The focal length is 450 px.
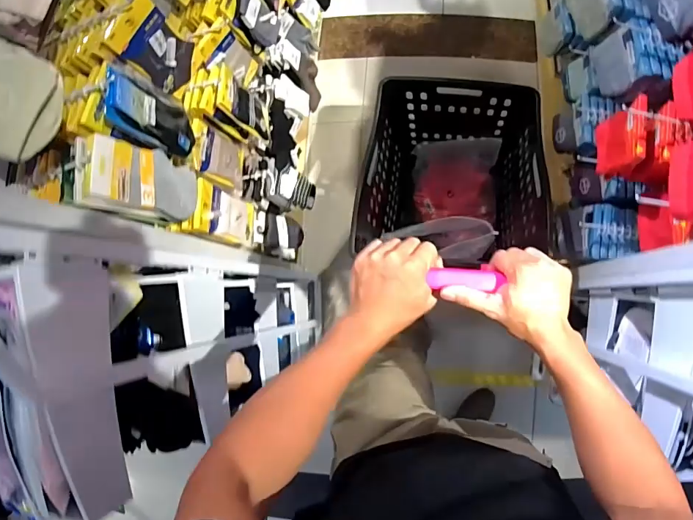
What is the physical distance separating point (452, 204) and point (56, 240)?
1.096 meters

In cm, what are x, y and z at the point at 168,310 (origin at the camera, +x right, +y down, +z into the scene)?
(-28.8, 7.0, 68.2)

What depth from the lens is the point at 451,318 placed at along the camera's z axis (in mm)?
1498

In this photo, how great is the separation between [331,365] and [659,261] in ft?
1.687

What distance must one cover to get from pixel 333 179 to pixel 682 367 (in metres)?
1.306

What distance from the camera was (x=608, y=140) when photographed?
77.1 cm

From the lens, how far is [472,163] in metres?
1.280

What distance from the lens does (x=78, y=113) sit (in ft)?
1.710

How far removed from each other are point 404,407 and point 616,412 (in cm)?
35.6

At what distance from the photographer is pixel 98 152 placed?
50.0cm

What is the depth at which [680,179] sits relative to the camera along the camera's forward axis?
1.619ft

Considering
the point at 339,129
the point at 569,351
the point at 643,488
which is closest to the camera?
the point at 643,488

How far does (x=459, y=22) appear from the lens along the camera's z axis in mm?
1556

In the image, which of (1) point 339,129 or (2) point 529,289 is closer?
(2) point 529,289

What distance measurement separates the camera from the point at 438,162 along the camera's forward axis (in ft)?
4.315

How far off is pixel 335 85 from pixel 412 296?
4.619 ft

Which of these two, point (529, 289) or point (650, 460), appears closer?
point (650, 460)

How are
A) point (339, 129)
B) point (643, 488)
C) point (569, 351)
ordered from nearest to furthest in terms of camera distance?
point (643, 488)
point (569, 351)
point (339, 129)

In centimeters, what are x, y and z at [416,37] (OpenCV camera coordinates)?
(22.9, -86.7, 157.5)

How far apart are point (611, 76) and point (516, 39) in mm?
898

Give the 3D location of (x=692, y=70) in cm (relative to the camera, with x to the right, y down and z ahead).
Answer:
(48.4, -31.1, 47.6)

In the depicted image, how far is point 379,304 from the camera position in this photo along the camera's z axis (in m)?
0.466
